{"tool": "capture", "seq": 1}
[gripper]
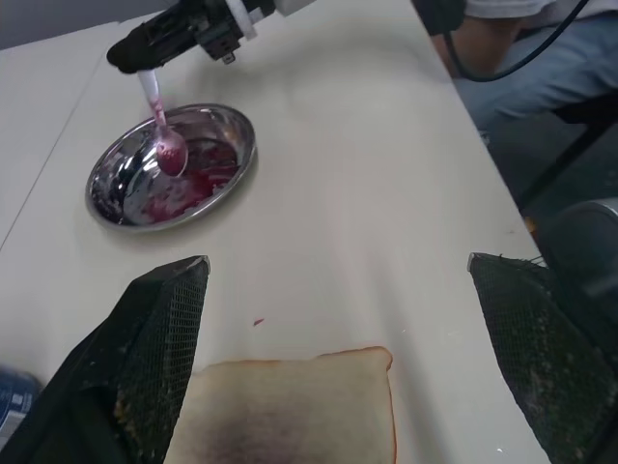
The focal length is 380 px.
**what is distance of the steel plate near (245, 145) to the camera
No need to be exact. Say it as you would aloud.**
Thirty centimetres

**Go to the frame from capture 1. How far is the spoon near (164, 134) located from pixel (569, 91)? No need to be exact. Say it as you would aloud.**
Eighty-one centimetres

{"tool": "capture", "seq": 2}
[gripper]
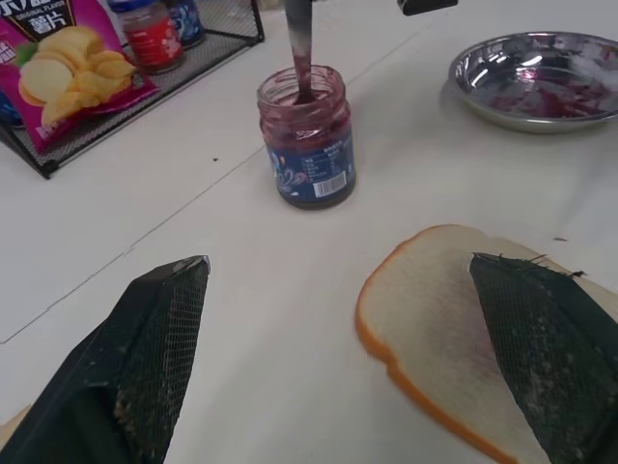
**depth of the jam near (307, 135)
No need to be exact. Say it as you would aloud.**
Twenty-two centimetres

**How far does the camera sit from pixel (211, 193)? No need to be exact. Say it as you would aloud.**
Thirty centimetres

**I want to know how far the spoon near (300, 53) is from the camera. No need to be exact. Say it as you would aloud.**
Twenty-one centimetres

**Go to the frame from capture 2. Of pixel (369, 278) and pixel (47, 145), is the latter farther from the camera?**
Yes

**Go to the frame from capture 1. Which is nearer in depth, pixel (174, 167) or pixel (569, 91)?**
Pixel (174, 167)

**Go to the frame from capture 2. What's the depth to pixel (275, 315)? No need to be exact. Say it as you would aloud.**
Twenty-two centimetres

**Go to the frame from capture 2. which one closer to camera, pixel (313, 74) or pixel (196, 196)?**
Pixel (313, 74)

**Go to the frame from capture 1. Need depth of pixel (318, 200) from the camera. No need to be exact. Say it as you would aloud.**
Twenty-eight centimetres

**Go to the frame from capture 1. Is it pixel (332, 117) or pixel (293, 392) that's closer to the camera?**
Pixel (293, 392)

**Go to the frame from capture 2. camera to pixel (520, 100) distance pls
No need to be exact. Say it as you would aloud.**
Thirty-one centimetres

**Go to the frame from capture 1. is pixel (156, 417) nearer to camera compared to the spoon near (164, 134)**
Yes

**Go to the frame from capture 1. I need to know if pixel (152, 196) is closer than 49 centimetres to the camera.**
Yes

